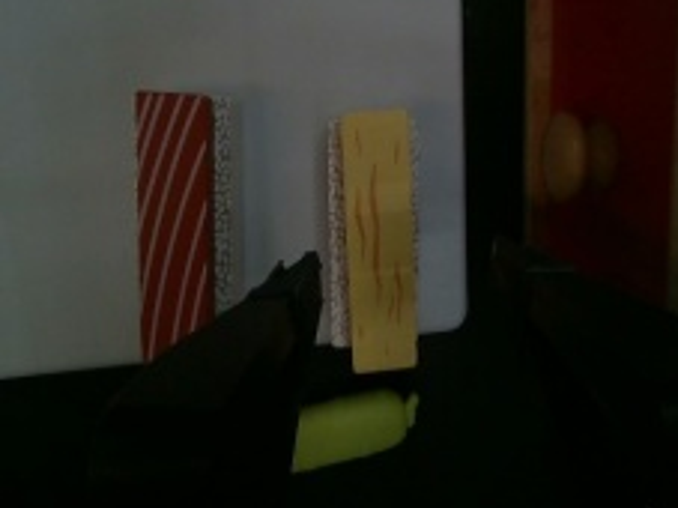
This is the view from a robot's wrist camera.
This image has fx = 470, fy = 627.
**Question:** Tell me the width of the yellow block at pixel x=377, y=180 in the real world.
**Answer:** 2.6 cm

**Question:** How much distance separates the camera from the yellow block at pixel x=377, y=180?
**Answer:** 18.2 cm

**Question:** what's the real distance the yellow block at pixel x=377, y=180 to the red-striped block at pixel x=174, y=129
**Answer:** 7.6 cm

**Question:** The red-striped block at pixel x=174, y=129 — depth?
**Answer:** 17.2 cm

